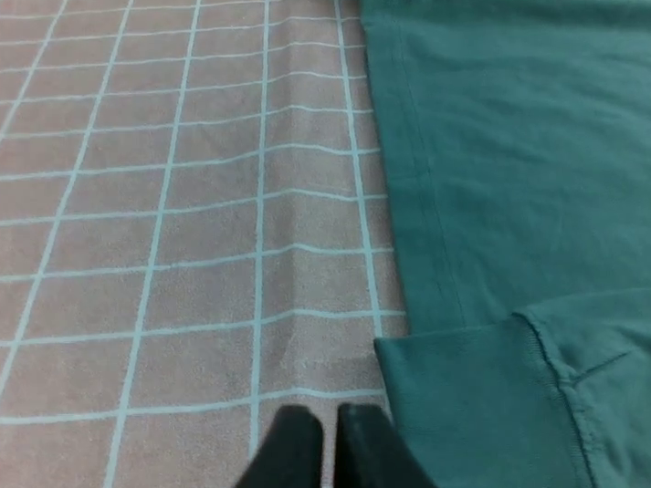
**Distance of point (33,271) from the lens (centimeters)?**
35.6

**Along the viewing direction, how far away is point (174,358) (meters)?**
0.310

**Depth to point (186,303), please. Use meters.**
0.334

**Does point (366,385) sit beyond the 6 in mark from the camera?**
yes

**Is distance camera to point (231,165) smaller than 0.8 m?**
yes

